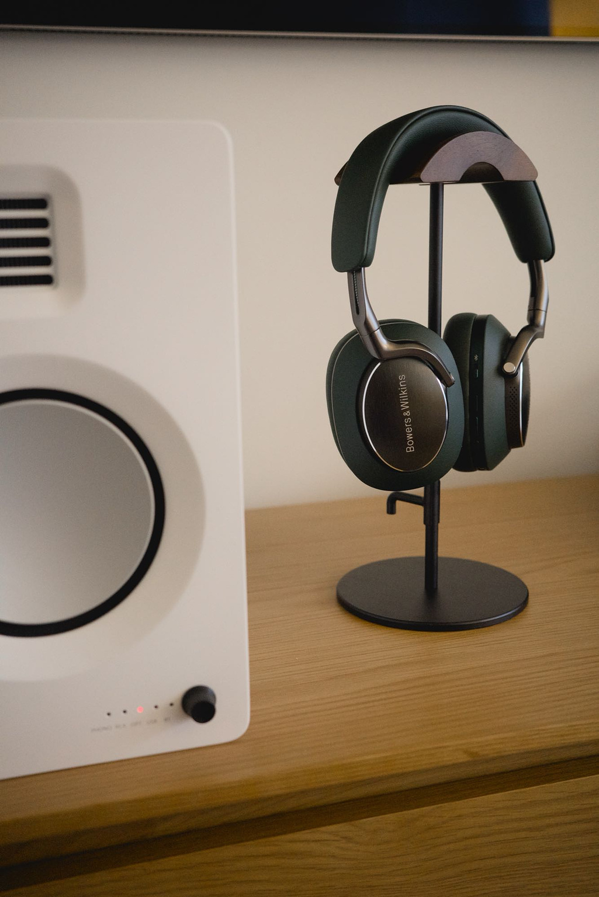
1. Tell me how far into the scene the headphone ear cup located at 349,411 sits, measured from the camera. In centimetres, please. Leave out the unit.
51.5
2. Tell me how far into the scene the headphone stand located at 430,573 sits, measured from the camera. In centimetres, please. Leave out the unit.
57.9
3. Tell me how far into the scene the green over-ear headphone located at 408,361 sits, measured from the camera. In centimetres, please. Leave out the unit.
50.5
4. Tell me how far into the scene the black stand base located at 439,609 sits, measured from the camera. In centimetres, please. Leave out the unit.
55.6
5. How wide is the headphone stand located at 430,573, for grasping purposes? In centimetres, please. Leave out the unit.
9.3
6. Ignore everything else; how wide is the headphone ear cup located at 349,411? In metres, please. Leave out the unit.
0.072
